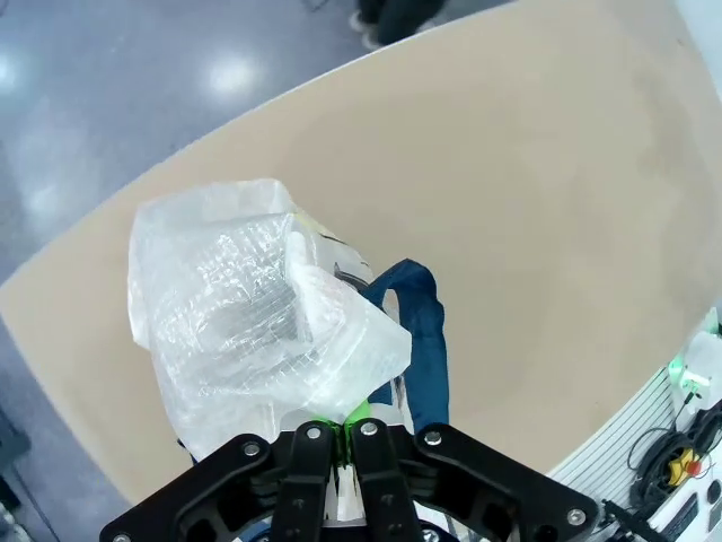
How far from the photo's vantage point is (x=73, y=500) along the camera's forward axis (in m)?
1.245

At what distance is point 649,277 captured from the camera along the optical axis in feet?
1.668

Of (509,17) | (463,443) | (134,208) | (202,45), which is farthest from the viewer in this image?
(202,45)

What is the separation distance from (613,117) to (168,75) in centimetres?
125.3

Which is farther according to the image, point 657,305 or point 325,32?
point 325,32

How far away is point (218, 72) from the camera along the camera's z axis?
1.149 m

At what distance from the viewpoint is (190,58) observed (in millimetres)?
1125

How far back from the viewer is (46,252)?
35.1 cm

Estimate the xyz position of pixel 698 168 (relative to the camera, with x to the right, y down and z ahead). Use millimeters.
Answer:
(589, -188, 520)

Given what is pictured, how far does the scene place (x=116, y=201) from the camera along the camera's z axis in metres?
0.365

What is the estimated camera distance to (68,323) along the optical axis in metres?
0.364

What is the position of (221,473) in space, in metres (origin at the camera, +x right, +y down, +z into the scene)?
(-0.034, 0.048, 0.088)

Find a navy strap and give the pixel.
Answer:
(423, 340)

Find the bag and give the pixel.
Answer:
[243,328]

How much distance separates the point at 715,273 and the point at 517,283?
0.483m

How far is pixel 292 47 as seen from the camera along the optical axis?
1.185m

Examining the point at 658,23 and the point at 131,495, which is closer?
the point at 131,495

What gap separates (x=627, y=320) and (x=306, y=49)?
3.952 feet

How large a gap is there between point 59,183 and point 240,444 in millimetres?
1466
